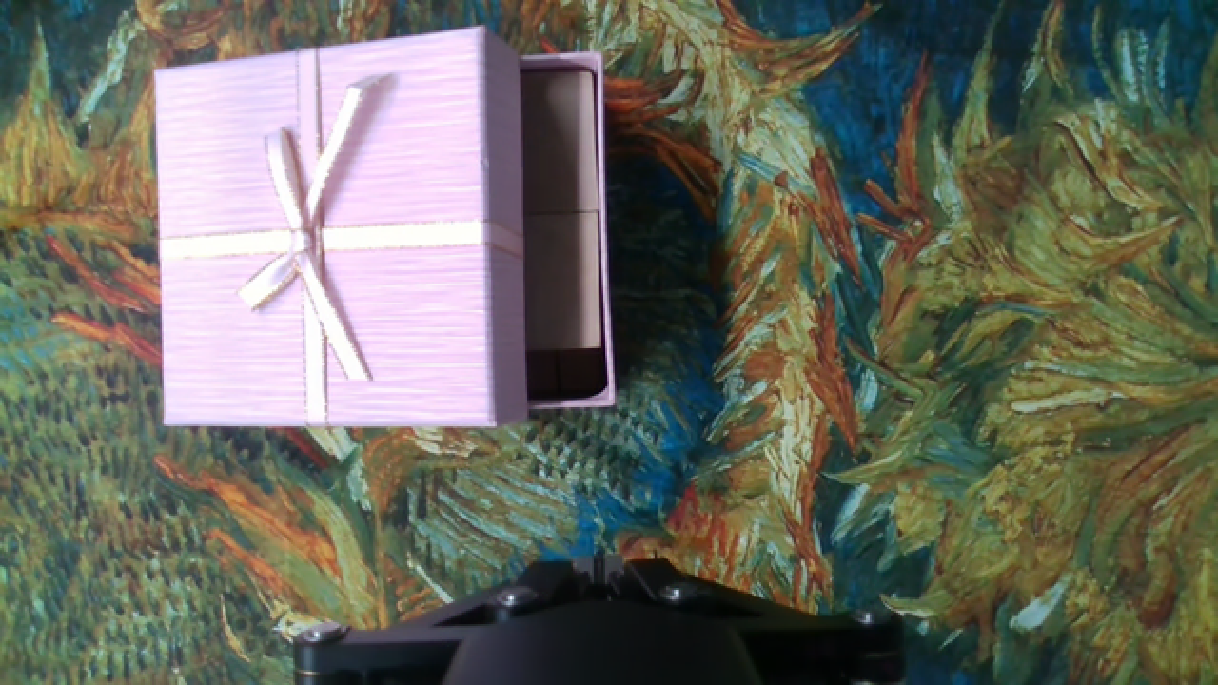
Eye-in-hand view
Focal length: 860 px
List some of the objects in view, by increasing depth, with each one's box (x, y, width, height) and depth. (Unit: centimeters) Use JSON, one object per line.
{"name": "open pink box", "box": [156, 27, 461, 399], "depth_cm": 33.3}
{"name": "beige wooden block", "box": [521, 70, 78, 145], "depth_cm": 36.2}
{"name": "beige wooden block", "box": [525, 213, 78, 137], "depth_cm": 36.3}

